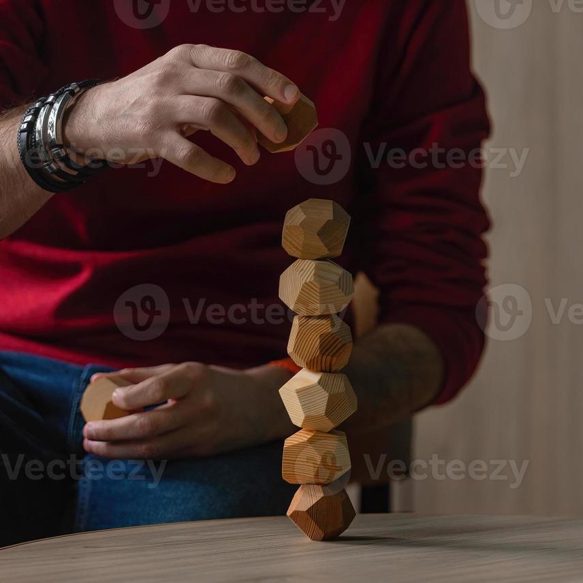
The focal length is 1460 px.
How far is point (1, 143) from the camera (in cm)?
110.9
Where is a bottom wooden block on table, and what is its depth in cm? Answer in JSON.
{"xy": [321, 511], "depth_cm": 94.5}
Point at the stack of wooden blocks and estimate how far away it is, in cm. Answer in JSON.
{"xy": [319, 367], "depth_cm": 95.1}
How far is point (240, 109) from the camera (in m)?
0.936
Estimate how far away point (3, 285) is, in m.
1.267
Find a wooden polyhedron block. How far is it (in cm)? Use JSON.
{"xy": [316, 287], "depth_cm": 93.2}
